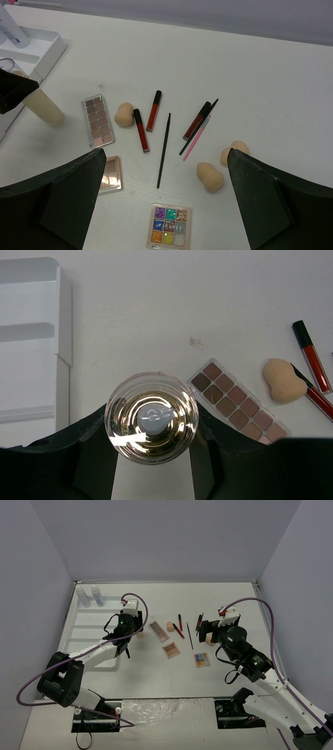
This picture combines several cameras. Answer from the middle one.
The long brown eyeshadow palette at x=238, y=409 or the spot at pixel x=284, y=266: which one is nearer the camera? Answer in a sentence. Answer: Looking at the long brown eyeshadow palette at x=238, y=409 and the spot at pixel x=284, y=266, the camera sits closer to the long brown eyeshadow palette at x=238, y=409.
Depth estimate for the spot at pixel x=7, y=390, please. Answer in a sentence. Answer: The spot at pixel x=7, y=390 has a depth from the camera of 25.0 centimeters.
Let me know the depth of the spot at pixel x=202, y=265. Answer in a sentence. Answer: The range from the camera to the spot at pixel x=202, y=265 is 33.2 centimeters.
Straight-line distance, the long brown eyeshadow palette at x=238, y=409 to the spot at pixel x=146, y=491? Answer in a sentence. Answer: As the crow flies, the long brown eyeshadow palette at x=238, y=409 to the spot at pixel x=146, y=491 is 14.0 centimeters.
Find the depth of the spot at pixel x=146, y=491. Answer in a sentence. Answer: The spot at pixel x=146, y=491 appears at a camera distance of 23.0 centimeters.
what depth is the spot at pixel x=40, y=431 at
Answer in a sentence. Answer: The spot at pixel x=40, y=431 has a depth from the camera of 23.9 centimeters.
